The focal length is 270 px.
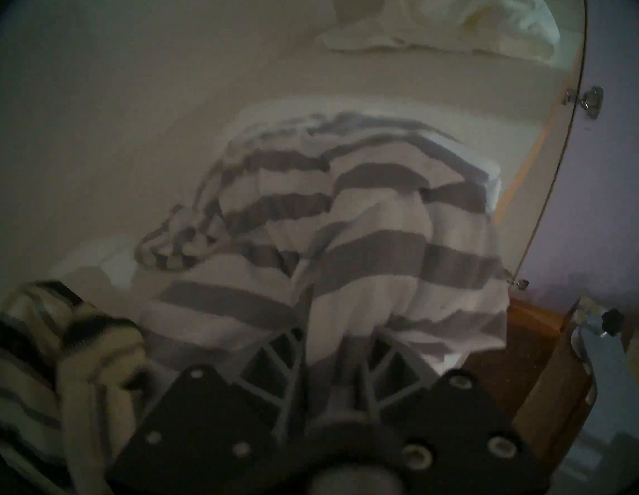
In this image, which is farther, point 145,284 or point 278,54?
point 278,54

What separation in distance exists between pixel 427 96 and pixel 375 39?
190mm

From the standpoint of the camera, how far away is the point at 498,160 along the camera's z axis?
16.7cm

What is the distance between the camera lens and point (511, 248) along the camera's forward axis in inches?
27.91

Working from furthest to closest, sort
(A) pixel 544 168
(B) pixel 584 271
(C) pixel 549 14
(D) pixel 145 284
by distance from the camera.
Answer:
(B) pixel 584 271, (A) pixel 544 168, (C) pixel 549 14, (D) pixel 145 284

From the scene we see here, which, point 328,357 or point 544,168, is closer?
point 328,357

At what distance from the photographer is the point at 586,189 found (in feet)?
1.464

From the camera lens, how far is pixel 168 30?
1.240 feet

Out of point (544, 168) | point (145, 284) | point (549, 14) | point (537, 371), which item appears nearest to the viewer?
point (145, 284)

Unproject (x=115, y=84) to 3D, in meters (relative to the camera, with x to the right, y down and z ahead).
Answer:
(-0.322, -0.255, 0.366)

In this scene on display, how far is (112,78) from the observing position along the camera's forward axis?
0.358 m

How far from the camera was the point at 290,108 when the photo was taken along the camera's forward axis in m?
0.327

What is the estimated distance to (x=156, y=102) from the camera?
422 mm

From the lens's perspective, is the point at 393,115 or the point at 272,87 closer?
the point at 393,115

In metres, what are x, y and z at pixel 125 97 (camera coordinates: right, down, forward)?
(-0.314, -0.241, 0.384)

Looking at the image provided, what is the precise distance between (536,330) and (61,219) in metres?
1.250

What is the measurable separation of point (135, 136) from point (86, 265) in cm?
26.9

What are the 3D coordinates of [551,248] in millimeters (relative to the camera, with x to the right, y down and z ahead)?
(593, 3, 615)

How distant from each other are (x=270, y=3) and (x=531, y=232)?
31.20 inches

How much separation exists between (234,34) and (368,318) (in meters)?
0.578

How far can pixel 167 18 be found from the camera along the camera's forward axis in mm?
366

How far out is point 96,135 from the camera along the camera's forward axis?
37.9cm

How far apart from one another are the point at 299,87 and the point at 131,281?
1.048 feet
